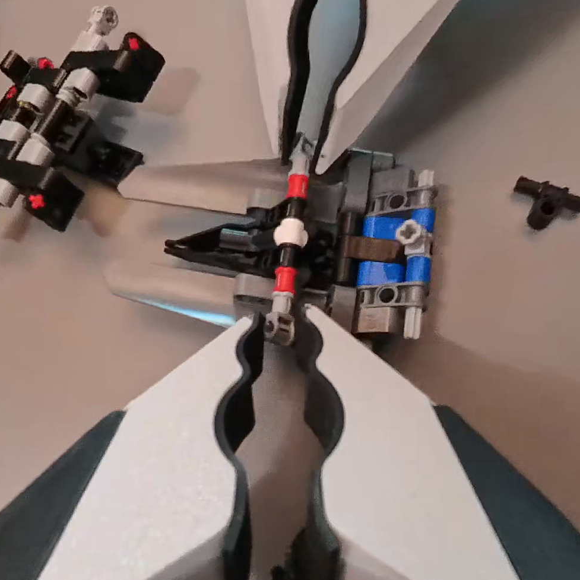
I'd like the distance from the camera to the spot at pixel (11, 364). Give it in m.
I'd estimate 0.176 m.
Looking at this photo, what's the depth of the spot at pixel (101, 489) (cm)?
7.2 cm, roughly.
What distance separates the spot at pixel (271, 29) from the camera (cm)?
Depth: 14.3 cm.
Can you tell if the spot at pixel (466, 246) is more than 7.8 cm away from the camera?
yes
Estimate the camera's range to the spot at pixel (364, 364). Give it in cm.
It's about 10.6 cm away.
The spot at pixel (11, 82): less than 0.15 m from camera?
no
